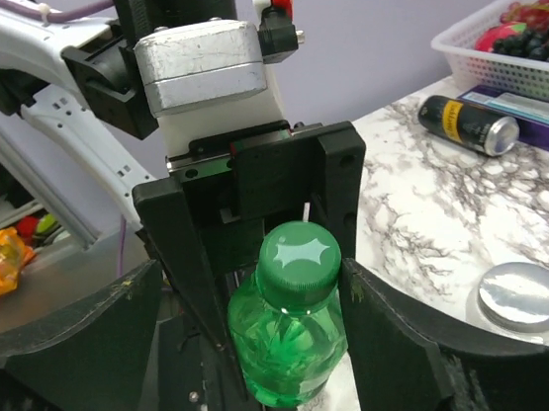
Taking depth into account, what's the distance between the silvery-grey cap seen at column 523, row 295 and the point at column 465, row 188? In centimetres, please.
29.8
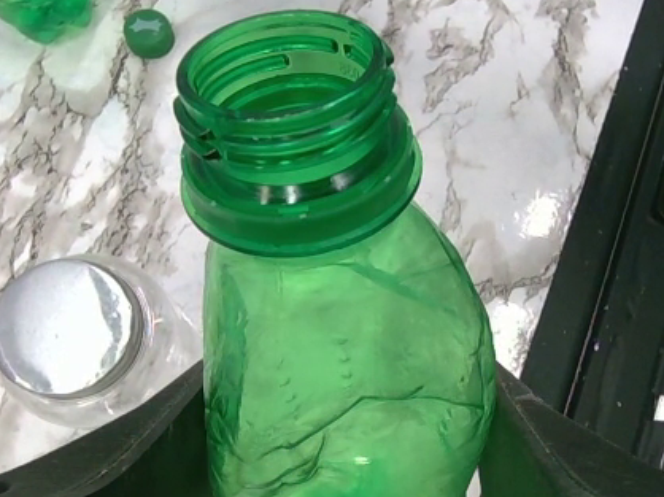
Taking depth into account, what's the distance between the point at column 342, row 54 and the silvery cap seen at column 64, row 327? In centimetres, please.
18.5
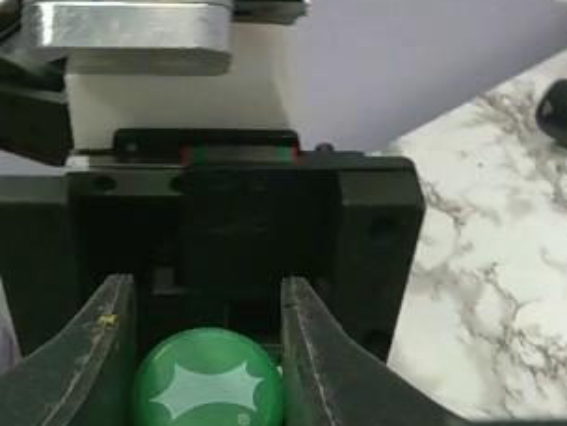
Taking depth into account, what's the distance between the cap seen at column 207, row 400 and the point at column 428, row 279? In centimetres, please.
50.0
